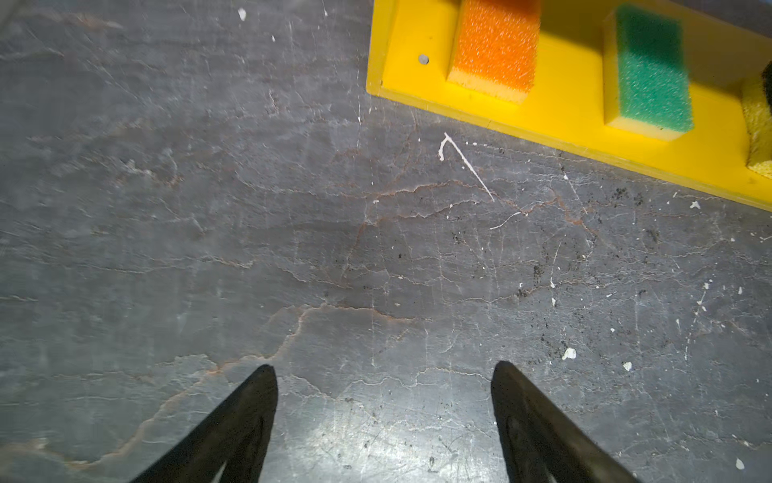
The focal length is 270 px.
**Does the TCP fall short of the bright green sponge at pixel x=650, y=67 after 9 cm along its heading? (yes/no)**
yes

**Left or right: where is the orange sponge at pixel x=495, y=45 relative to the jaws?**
right

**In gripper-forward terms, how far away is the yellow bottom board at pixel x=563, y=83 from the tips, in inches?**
8.6

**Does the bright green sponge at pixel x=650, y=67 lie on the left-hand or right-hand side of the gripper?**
right

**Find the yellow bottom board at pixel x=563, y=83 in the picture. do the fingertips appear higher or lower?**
lower

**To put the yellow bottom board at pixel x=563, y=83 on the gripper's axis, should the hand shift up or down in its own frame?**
up

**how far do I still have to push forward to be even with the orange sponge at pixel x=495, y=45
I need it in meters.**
0.203

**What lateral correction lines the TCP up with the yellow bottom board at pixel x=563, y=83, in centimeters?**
right by 17.0

